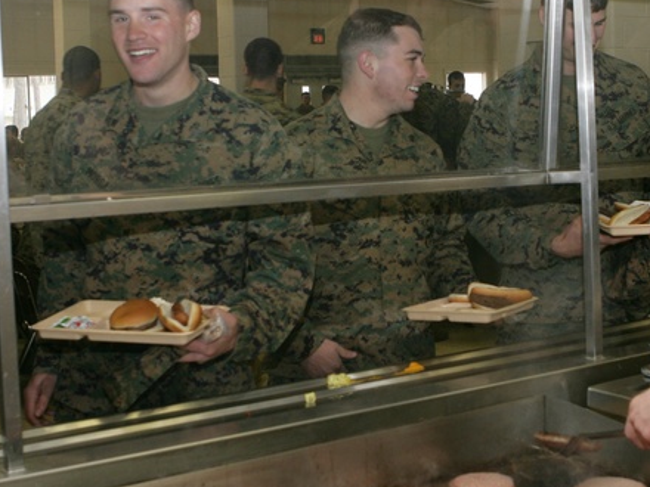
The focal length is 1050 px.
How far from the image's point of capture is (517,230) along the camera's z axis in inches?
112

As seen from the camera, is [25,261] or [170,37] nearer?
[170,37]

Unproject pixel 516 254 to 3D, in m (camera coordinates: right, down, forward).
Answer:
(0.53, 0.03, 2.86)

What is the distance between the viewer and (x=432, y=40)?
2439 mm

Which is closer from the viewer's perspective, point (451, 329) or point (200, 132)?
point (200, 132)

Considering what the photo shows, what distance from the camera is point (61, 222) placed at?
240 cm

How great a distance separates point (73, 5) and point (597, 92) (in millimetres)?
1587

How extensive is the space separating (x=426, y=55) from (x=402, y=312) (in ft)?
2.21

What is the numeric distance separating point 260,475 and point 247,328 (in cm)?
66

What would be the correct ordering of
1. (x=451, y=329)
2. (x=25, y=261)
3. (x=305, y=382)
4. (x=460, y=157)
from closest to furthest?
(x=305, y=382), (x=460, y=157), (x=25, y=261), (x=451, y=329)

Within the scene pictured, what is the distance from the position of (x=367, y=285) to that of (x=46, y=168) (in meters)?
1.20

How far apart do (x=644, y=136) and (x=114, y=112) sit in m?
1.67

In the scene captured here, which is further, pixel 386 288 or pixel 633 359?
pixel 386 288

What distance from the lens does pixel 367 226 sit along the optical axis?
2.81 meters

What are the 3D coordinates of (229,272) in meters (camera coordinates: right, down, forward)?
(-0.21, 0.06, 2.39)

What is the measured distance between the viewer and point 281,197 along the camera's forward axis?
1.84 m

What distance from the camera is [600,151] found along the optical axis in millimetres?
2890

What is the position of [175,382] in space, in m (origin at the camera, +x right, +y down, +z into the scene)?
(-0.35, 0.33, 2.50)

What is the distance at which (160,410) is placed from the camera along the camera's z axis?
1.86 meters

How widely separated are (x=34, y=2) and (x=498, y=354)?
1.13 metres

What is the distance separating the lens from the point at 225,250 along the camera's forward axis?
2.38 m

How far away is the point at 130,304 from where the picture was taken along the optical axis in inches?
77.0

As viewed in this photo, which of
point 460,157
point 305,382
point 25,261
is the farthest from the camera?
point 25,261
